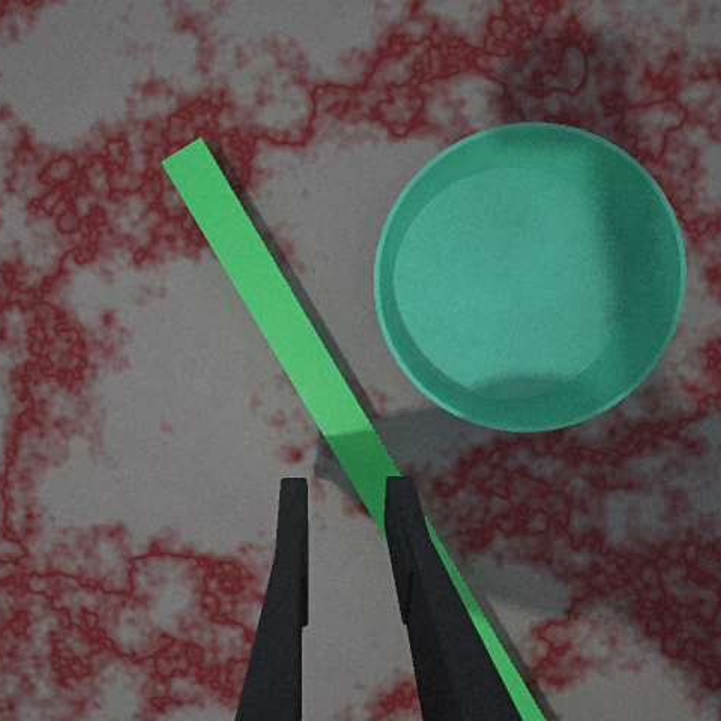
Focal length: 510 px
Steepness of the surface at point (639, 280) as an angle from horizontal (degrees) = 65
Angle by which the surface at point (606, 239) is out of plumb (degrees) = 90
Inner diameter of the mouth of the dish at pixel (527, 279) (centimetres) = 9
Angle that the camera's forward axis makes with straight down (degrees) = 4
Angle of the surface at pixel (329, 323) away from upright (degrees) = 90
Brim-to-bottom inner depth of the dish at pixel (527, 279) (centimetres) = 2
